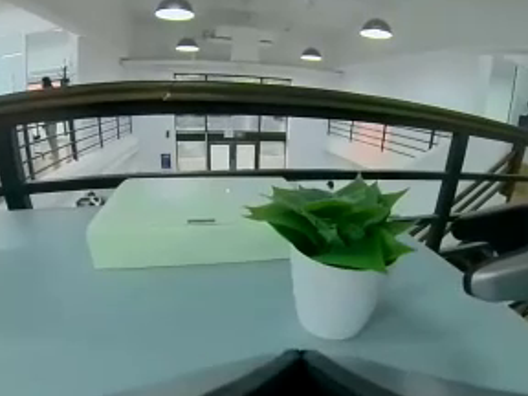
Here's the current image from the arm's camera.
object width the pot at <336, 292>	3.2 inches.
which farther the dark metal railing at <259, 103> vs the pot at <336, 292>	The dark metal railing.
